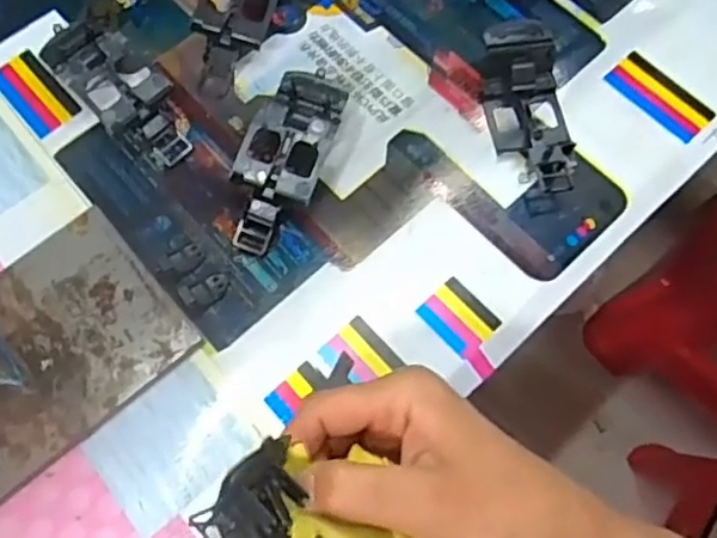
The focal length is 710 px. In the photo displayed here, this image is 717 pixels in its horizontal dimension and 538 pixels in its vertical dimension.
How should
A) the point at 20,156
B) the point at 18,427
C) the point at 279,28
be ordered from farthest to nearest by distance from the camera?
the point at 279,28 → the point at 20,156 → the point at 18,427

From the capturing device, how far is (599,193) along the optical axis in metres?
0.432

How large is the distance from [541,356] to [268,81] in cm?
82.6

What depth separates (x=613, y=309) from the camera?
117.8cm

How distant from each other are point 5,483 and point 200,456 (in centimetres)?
9.4

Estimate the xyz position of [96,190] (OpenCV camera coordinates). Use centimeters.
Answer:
(-15.3, -4.5, 39.3)

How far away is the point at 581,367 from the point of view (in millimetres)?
1173

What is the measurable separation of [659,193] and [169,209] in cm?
28.3

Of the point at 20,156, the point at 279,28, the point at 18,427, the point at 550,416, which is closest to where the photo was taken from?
the point at 18,427

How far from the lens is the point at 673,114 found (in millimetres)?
452

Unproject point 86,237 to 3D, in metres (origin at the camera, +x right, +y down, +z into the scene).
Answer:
(-0.150, -0.017, 0.372)

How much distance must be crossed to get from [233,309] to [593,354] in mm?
928

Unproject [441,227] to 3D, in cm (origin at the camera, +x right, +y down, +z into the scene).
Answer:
(4.5, -2.5, 41.6)

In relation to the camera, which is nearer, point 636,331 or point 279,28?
point 279,28

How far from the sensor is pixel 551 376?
1.145 m

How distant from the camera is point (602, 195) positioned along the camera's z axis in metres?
0.432

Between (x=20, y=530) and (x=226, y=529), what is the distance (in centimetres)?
14.4

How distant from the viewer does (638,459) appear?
1136mm

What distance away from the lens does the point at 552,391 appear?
3.729 feet

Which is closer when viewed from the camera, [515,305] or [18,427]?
[18,427]

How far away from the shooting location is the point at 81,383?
13.75 inches

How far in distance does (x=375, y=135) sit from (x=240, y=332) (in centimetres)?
14.4

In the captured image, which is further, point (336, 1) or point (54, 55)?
point (336, 1)
